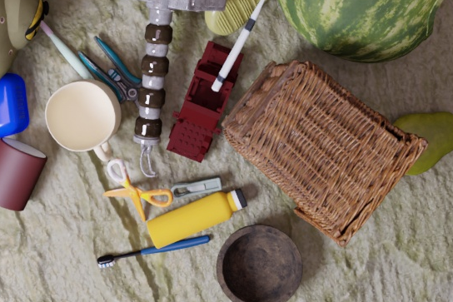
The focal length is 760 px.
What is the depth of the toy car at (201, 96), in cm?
108.7
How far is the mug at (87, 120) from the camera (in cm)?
107.0
